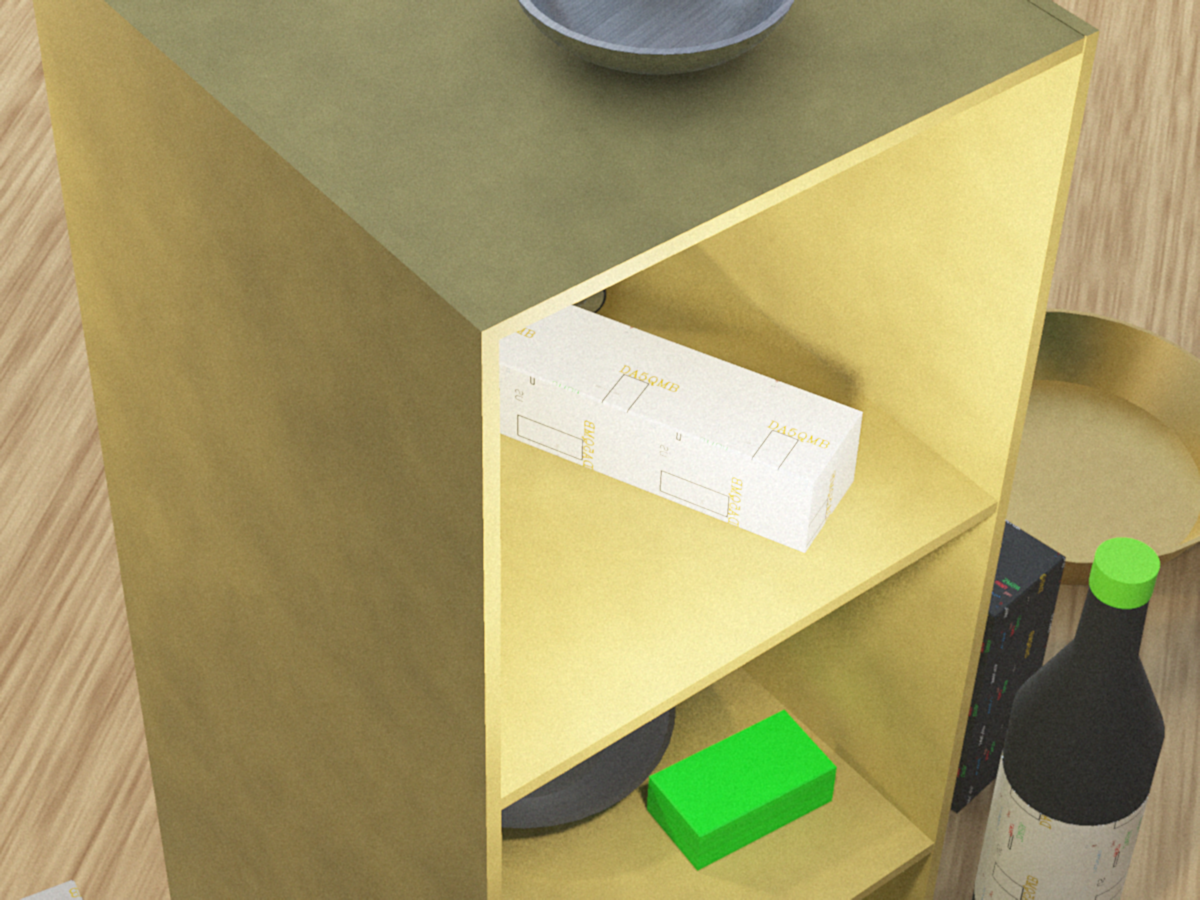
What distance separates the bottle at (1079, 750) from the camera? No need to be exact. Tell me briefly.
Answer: Close to 122 centimeters.
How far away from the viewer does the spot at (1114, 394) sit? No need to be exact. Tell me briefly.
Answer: Estimated at 170 centimeters.
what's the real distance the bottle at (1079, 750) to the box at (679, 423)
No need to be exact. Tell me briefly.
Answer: That's roughly 36 centimeters.
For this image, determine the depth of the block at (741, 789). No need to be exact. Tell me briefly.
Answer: Estimated at 113 centimeters.
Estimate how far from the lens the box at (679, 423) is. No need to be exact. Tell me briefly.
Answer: Looks like 97 centimeters.
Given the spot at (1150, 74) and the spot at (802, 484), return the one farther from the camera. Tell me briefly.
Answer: Probably the spot at (1150, 74).
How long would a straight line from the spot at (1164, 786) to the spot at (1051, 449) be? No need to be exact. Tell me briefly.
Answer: Somewhere around 28 centimeters.
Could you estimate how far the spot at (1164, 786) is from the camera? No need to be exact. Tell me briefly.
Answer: Around 146 centimeters.
